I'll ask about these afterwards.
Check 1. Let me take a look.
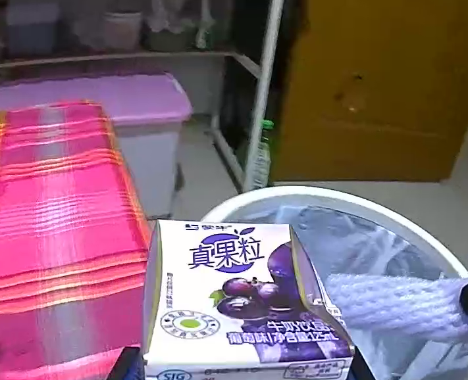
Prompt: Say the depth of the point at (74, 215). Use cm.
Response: 25.8 centimeters

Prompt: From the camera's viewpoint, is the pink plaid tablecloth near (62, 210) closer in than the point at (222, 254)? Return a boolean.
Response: false

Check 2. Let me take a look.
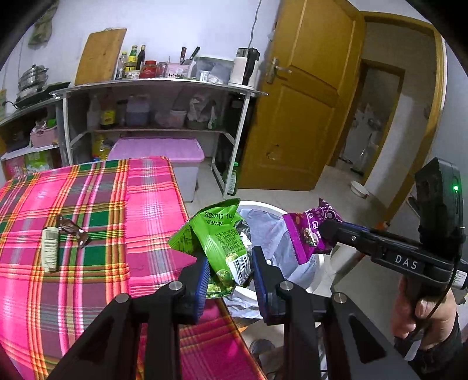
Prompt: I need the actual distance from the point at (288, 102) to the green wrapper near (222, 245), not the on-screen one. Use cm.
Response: 120.4 centimeters

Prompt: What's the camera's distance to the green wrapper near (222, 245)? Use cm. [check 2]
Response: 11.2 centimeters

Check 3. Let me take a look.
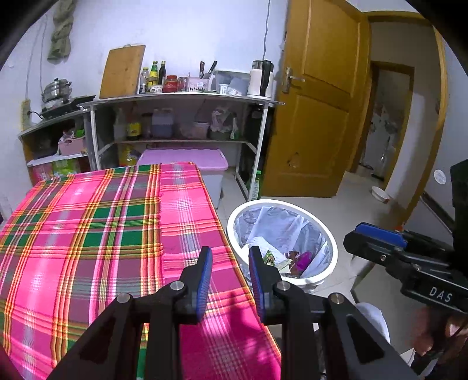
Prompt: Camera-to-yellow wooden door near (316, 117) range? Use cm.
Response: 108.5 centimeters

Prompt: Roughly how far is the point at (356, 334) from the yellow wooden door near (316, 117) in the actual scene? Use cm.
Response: 136.3 centimeters

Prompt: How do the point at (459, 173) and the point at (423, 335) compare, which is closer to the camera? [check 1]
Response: the point at (423, 335)

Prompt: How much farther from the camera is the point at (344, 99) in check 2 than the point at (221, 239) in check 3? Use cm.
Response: 78.3 centimeters

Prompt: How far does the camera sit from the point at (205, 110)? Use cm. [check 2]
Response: 106.5 centimeters

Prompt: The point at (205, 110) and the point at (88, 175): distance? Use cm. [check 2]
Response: 94.8 centimeters

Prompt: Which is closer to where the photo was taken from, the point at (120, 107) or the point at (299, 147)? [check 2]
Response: the point at (120, 107)

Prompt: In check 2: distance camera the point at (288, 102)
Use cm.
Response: 101.1 centimeters

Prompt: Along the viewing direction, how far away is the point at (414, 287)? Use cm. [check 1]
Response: 20.0 centimeters

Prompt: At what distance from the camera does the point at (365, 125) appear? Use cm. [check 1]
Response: 129.3 centimeters

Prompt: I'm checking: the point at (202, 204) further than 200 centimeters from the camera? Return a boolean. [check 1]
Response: false

